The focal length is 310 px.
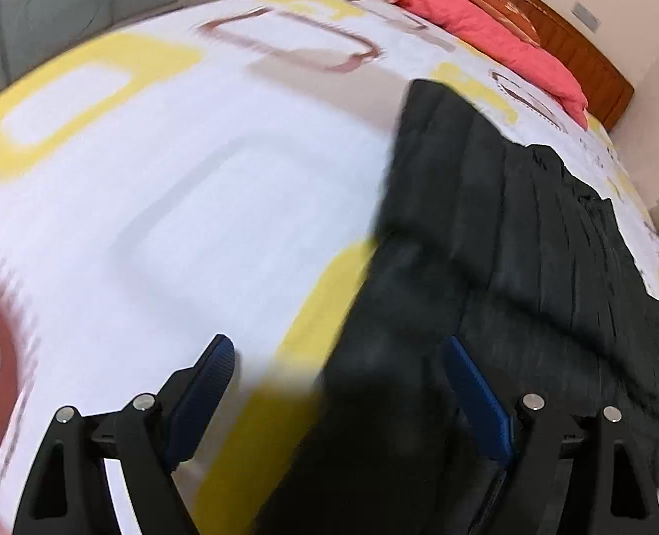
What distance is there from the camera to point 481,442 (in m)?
0.07

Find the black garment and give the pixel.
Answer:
(515,237)

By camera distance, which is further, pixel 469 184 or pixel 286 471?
pixel 469 184

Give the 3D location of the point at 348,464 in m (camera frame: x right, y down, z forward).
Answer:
(0.008, 0.084, 0.112)

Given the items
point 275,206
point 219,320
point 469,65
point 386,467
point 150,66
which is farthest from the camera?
point 469,65

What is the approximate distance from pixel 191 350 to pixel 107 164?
0.464ft

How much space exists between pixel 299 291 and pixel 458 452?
0.385 feet

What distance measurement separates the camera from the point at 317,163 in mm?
214

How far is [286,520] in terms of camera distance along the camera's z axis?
0.10 metres

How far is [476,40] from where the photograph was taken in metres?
0.75

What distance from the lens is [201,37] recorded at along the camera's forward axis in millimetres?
282

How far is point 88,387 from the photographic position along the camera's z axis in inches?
4.09

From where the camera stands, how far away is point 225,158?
19.2 cm

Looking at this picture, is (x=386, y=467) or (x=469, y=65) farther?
(x=469, y=65)

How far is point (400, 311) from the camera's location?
15.0 centimetres

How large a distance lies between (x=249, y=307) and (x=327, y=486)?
9.2 centimetres

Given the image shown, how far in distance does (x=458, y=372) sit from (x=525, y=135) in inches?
19.75

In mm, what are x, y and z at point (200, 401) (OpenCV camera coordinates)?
(-39, 41, 82)
